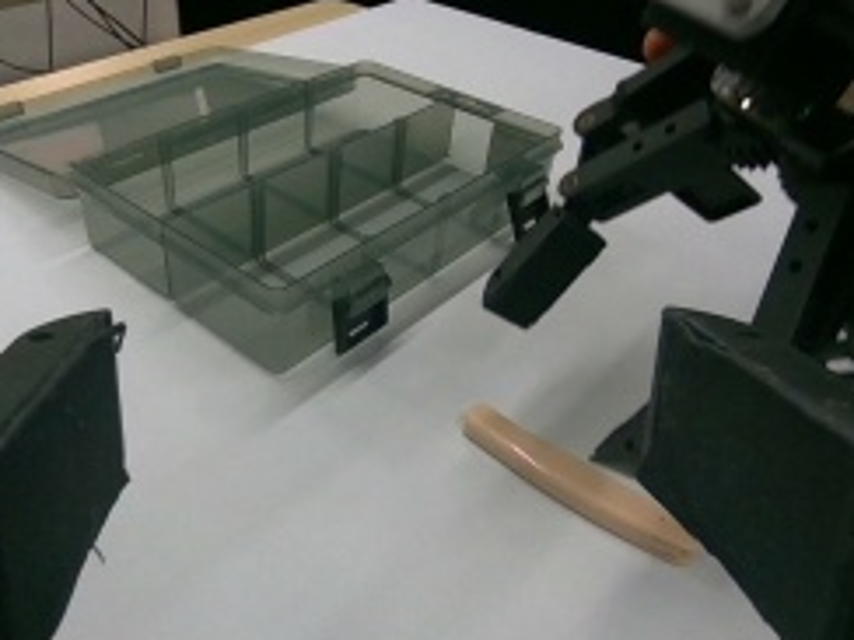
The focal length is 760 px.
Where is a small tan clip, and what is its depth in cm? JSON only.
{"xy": [565, 477], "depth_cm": 24.2}
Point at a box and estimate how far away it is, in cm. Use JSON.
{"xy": [292, 187], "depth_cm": 33.6}
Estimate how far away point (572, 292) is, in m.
0.338
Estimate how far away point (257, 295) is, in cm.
26.1
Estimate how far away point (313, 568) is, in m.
0.220
